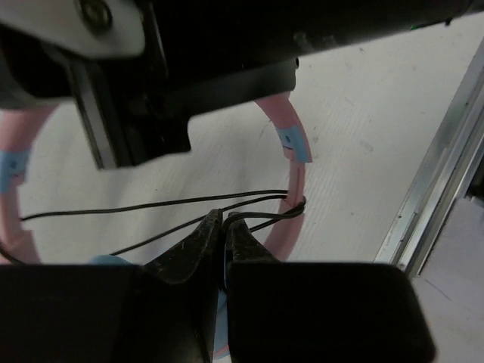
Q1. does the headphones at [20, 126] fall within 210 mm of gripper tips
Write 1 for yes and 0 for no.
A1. 1

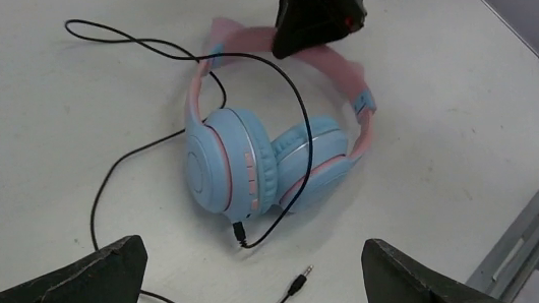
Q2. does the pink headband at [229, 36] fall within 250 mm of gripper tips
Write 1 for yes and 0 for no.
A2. 0

